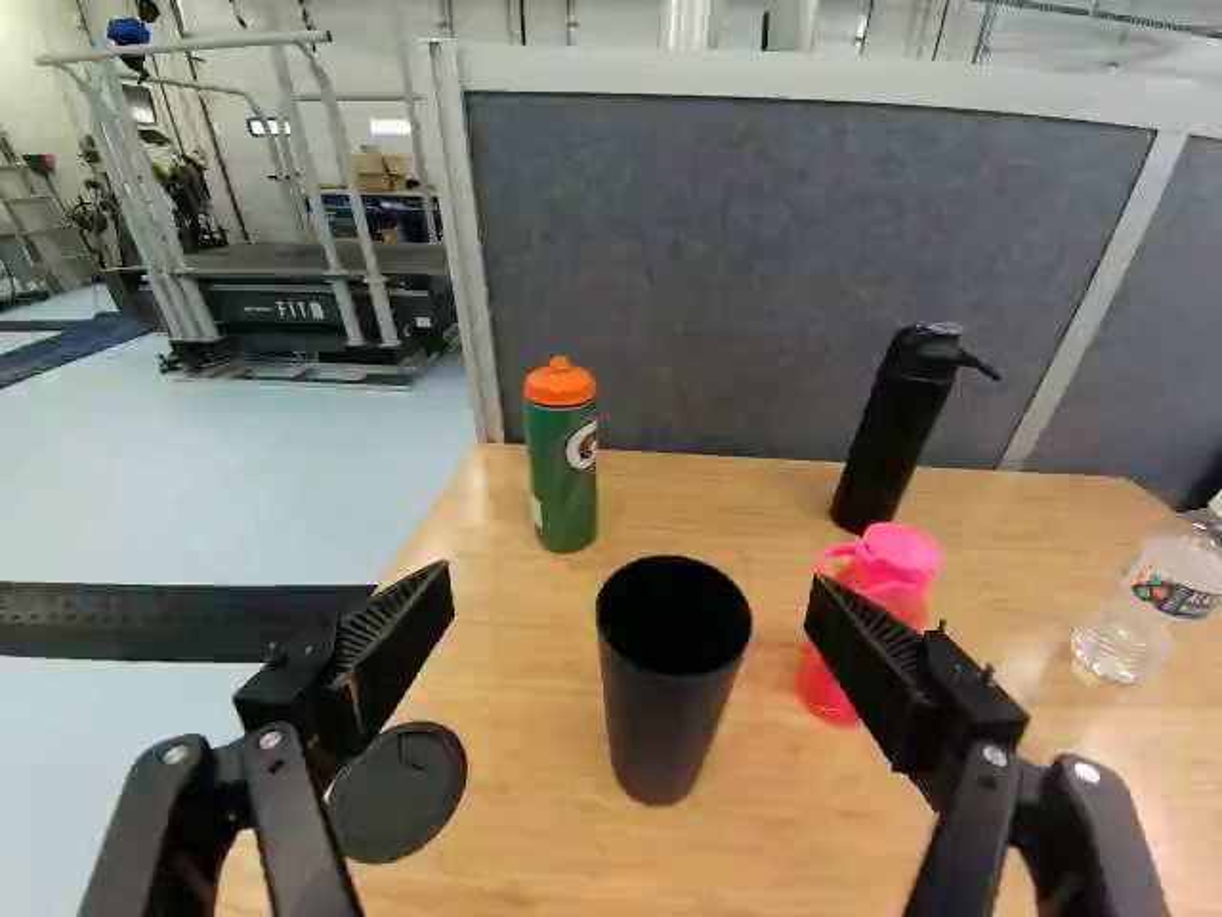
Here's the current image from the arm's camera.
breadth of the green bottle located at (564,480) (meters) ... 0.071
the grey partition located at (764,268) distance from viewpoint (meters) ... 0.611
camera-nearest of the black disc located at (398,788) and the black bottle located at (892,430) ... black disc
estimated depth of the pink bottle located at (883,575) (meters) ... 0.297
